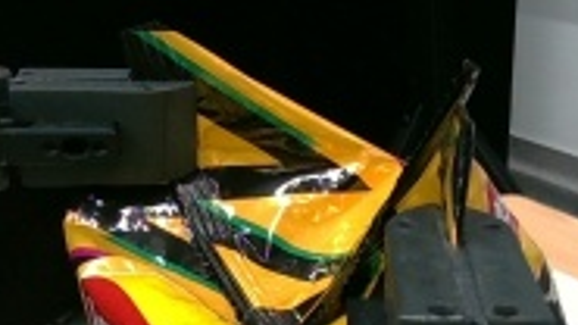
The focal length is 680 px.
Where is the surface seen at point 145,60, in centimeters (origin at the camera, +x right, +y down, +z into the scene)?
(-3.7, -2.6, 18.7)

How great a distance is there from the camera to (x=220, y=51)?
1.372 meters

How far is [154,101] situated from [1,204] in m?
1.200

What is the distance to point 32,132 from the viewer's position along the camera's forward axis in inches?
6.42

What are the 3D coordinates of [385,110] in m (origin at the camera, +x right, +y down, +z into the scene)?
(0.231, -0.120, 1.594)

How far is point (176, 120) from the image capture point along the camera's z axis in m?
0.174

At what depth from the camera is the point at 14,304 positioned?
1.347 meters

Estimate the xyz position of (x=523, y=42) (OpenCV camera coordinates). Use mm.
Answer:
(581, -298, 1645)

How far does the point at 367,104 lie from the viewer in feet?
5.137

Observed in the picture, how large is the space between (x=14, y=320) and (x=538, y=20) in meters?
1.312

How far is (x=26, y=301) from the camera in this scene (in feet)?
4.455

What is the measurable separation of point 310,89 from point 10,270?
26.94 inches

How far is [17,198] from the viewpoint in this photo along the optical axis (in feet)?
4.209

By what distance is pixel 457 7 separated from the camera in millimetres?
1446

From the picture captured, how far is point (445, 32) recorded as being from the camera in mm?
1475
